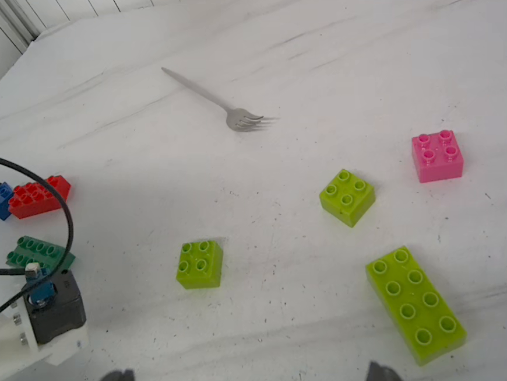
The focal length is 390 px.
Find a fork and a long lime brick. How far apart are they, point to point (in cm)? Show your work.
Fork: at (216, 101), depth ≈ 47.3 cm
Long lime brick: at (417, 306), depth ≈ 25.2 cm
Offset in the image plane ≈ 21.5 cm
Depth offset = 47.3 - 25.2 = 22.1 cm
Straight-line distance = sqrt(offset in the image plane^2 + depth offset^2) = sqrt(21.5^2 + 22.1^2) = 30.8 cm
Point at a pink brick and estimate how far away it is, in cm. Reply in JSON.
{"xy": [437, 157], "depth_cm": 31.1}
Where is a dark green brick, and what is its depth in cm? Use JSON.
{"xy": [38, 253], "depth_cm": 39.1}
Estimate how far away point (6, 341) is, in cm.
24.3
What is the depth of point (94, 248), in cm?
39.8
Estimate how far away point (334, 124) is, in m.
0.394
